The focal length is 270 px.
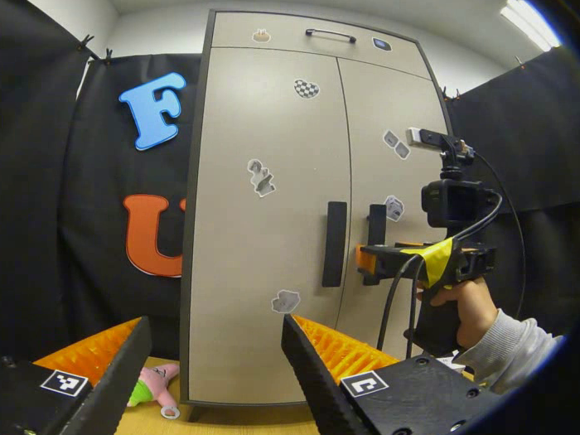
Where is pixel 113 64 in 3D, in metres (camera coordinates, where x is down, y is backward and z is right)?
(-0.739, -0.745, -0.688)

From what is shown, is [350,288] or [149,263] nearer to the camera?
[350,288]

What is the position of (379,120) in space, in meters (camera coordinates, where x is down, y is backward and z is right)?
(-0.192, -0.436, 0.173)

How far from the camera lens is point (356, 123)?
42.6cm

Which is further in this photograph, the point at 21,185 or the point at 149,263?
the point at 149,263

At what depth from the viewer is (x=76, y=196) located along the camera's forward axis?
26.43 inches

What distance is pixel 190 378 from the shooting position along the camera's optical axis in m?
0.371

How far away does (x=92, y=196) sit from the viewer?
2.288 ft

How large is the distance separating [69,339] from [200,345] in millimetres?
681

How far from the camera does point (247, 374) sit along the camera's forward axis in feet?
1.274

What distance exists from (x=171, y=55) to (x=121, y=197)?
2.305 feet

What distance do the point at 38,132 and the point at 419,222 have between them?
3.344 feet

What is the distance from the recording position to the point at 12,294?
15.11 inches

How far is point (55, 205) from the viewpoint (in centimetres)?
58.8

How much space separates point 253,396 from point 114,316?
641mm

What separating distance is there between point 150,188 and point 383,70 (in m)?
0.781

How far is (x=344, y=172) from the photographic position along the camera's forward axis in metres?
0.416

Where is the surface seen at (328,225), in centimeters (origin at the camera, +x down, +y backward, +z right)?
(1.4, -37.8, 5.6)

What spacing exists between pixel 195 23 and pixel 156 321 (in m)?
1.986

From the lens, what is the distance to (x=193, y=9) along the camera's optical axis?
4.097ft

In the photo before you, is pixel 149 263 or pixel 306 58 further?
pixel 149 263
